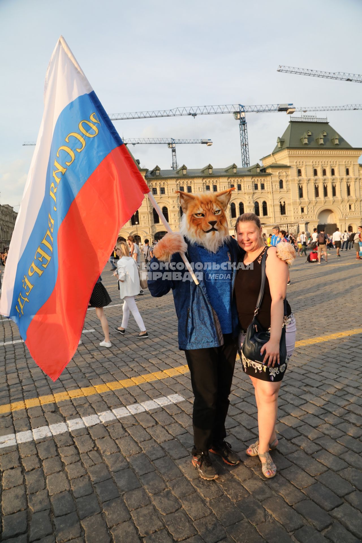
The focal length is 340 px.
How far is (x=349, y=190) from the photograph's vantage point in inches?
2244

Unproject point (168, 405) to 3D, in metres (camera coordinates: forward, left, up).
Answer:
(3.87, 0.14, -1.52)

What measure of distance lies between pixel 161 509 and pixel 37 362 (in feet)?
4.59

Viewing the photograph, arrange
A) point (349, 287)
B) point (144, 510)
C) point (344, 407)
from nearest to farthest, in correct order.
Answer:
point (144, 510) < point (344, 407) < point (349, 287)

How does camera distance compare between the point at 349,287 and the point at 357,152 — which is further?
the point at 357,152

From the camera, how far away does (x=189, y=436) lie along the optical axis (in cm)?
327

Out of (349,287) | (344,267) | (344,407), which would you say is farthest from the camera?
(344,267)

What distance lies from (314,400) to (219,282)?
2.05m

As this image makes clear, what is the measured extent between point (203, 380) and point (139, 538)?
3.51 ft

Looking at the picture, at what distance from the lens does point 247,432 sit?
10.7ft

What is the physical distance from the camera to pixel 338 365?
4.66 m

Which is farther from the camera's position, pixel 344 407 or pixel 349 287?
pixel 349 287

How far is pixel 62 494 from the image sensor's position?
8.55 ft

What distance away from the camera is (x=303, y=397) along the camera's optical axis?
3.82m

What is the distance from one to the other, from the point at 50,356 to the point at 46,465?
3.48 ft

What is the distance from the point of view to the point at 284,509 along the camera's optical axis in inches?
91.6

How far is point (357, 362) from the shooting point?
4.70m

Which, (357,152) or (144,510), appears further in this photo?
(357,152)

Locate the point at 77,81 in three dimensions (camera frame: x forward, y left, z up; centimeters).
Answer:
(265, 80, 147)

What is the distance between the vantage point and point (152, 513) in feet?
7.77

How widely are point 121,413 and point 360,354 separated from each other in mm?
3525

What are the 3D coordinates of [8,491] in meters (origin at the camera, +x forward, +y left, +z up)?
(2.69, 1.36, -1.73)

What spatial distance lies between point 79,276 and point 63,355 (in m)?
0.63
